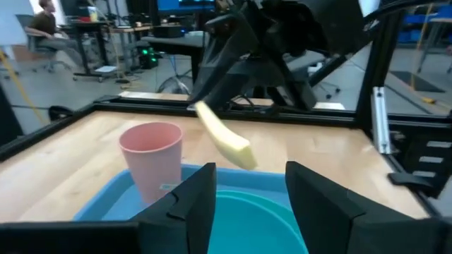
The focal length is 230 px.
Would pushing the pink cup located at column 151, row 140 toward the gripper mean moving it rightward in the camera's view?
yes
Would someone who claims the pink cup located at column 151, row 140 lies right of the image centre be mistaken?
yes
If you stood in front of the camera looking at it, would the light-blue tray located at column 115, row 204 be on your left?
no
